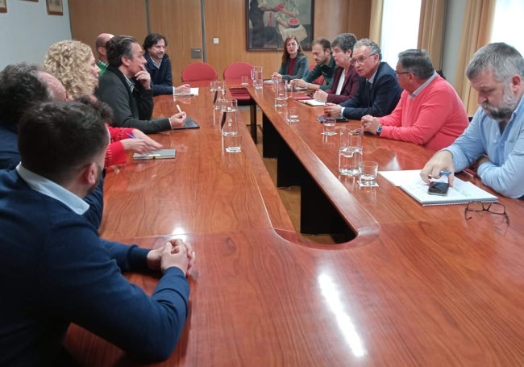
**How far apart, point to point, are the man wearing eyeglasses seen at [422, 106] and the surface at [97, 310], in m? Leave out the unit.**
2.33

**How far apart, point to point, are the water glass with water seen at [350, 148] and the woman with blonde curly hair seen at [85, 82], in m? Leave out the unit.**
1.34

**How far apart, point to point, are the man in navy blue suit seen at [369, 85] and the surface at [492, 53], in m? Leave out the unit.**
1.70

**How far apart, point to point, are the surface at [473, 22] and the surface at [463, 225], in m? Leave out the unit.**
3.75

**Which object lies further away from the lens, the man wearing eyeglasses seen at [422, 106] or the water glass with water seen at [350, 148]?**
man wearing eyeglasses

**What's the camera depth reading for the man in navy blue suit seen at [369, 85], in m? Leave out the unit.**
4.51

